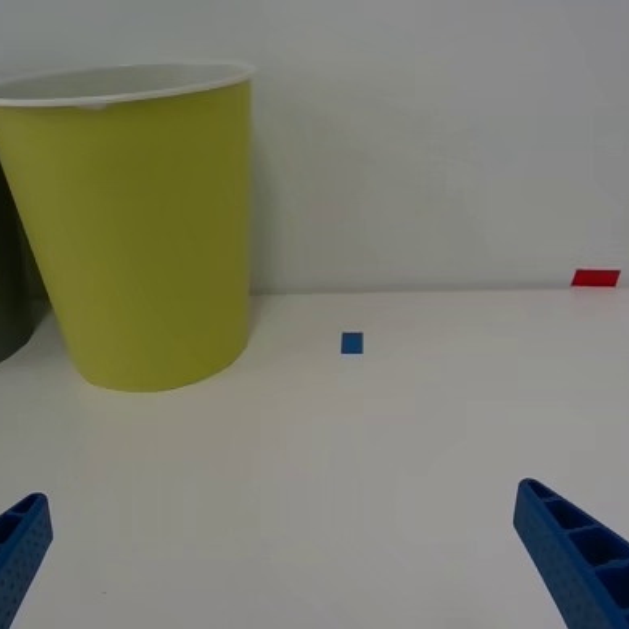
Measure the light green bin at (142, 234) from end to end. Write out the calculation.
True size ≈ 28.0 cm
Opposite edges: (109, 68), (130, 391)
Size in pixels = sqrt((130 - 109)^2 + (391 - 68)^2) = 324 px
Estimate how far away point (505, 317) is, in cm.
58.3
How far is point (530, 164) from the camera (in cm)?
57.4
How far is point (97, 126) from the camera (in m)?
0.385
